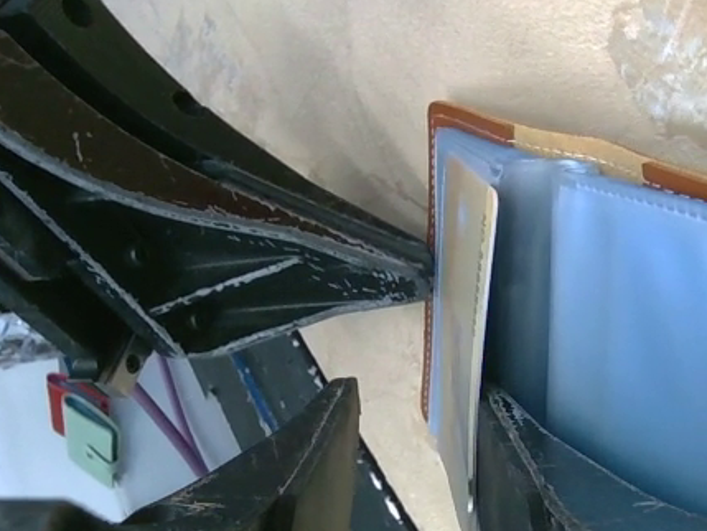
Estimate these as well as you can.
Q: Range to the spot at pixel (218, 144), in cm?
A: Estimated at 17.8 centimeters.
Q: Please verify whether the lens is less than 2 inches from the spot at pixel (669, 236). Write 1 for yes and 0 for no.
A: 0
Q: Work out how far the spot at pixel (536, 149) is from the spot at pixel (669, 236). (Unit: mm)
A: About 42 millimeters, straight-line.
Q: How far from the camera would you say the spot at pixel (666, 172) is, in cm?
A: The spot at pixel (666, 172) sits about 10.5 centimeters away.
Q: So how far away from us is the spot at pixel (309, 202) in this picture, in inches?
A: Depth: 7.0 inches.
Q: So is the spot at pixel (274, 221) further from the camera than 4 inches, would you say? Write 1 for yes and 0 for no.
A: 1
